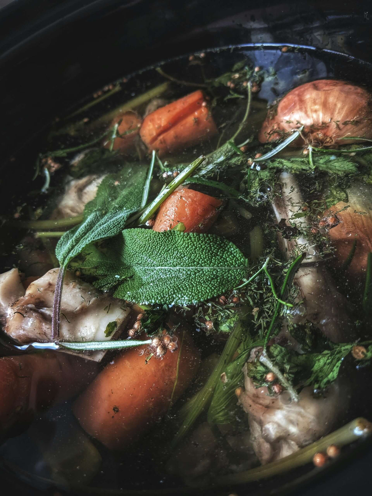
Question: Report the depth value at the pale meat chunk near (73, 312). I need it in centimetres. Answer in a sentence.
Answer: In camera coordinates, the pale meat chunk near (73, 312) has a depth of 23.5 cm.

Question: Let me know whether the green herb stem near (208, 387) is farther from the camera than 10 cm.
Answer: Yes.

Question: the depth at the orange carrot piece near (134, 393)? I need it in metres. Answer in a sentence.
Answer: Seen from the camera, the orange carrot piece near (134, 393) lies at a depth of 0.228 m.

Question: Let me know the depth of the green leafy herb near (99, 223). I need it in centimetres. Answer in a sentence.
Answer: The z-distance from the camera to the green leafy herb near (99, 223) is 24.5 cm.

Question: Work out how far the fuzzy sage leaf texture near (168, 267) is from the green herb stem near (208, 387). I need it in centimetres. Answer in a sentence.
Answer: The Euclidean distance from the fuzzy sage leaf texture near (168, 267) to the green herb stem near (208, 387) measures 5.0 cm.

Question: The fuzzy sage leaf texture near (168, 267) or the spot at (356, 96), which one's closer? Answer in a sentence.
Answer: Measured from the camera, the closer of the spot at (356, 96) and the fuzzy sage leaf texture near (168, 267) is the fuzzy sage leaf texture near (168, 267).

